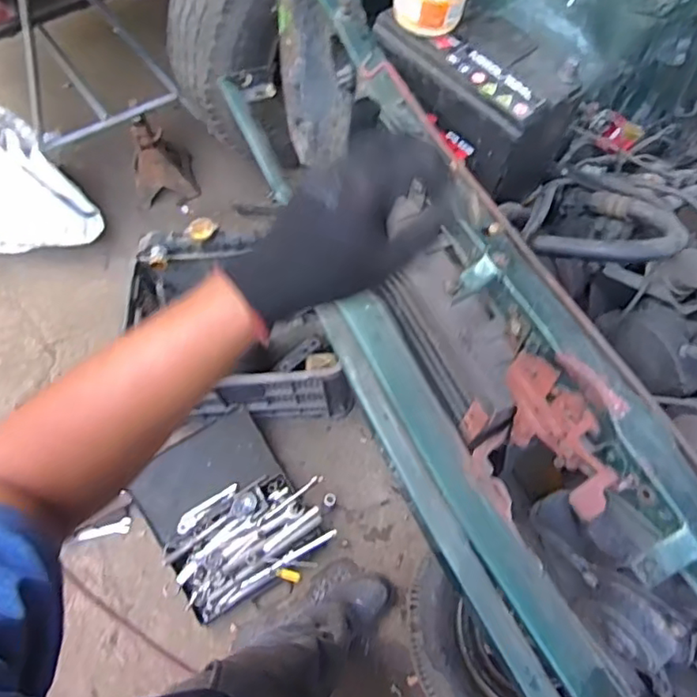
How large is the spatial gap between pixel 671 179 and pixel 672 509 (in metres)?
0.568

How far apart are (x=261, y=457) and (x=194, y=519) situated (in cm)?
21.9

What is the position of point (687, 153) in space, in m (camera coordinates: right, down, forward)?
(0.597, -0.342, 1.062)

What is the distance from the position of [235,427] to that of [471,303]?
3.339ft

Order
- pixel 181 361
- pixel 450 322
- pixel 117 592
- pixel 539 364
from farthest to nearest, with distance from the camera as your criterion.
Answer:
pixel 117 592 → pixel 450 322 → pixel 539 364 → pixel 181 361

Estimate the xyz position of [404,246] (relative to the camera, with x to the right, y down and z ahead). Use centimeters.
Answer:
(3.5, -6.5, 38.4)

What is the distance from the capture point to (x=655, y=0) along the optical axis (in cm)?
78.4

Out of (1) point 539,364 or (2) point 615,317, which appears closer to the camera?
(1) point 539,364

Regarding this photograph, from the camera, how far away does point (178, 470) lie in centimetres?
150.5

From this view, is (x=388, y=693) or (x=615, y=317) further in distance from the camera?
(x=388, y=693)

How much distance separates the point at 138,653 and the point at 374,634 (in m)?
0.551

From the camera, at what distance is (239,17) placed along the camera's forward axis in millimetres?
1442

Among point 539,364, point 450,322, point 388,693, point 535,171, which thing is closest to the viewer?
point 539,364

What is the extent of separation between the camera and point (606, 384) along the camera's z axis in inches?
20.64

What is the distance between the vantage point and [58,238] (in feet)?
6.115

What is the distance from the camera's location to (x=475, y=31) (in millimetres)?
708

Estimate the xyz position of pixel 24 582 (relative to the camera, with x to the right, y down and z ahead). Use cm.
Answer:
(-14.2, 10.2, 26.4)

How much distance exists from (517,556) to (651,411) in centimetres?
20.2

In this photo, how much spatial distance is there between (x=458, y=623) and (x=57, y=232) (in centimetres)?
157.2

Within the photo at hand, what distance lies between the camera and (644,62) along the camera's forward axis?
872 mm

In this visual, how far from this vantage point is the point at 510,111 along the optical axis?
0.652 meters

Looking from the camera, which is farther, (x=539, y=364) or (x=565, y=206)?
(x=565, y=206)

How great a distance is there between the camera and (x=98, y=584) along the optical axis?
4.850 feet
